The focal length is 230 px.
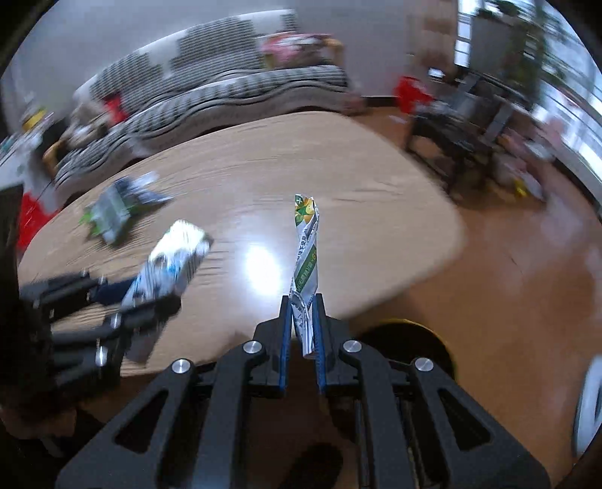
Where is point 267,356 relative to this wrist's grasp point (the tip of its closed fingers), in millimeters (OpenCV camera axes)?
(-14, 3, -53)

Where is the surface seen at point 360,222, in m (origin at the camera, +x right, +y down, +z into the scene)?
(0.068, -0.028, 0.264)

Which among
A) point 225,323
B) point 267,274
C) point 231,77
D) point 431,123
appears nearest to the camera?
point 225,323

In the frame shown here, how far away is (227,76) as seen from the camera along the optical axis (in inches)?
39.73

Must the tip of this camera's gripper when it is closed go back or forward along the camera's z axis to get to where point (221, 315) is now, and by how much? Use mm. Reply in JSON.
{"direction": "forward", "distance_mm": 75}

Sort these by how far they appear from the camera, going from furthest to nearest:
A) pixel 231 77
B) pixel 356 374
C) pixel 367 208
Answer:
pixel 231 77 > pixel 367 208 > pixel 356 374

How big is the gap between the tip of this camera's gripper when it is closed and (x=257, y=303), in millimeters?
93

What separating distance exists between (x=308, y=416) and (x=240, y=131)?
0.709 meters

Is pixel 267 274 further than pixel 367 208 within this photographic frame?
No

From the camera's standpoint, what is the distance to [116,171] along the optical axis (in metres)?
0.754

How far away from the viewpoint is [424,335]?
354 mm

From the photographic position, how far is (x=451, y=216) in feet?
0.857

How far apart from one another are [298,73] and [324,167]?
2.659ft

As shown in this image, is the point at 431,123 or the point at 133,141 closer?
the point at 133,141

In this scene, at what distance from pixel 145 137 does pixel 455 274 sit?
4.346 ft

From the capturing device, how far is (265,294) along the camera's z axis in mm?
216

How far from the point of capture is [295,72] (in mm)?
818

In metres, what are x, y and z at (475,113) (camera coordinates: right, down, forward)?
(0.953, -0.737, 0.841)

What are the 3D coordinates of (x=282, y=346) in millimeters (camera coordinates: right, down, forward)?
(-7, 37, 80)

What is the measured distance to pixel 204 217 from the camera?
0.293 metres

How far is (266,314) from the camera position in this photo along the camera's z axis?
20.3cm

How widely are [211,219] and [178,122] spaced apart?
773mm

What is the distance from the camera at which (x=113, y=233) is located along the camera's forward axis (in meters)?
0.271

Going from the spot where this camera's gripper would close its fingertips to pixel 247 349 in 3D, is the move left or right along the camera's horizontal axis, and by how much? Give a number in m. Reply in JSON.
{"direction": "left", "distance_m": 0.021}

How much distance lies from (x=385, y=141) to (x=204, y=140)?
1.325 feet

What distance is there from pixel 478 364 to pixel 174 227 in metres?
0.788
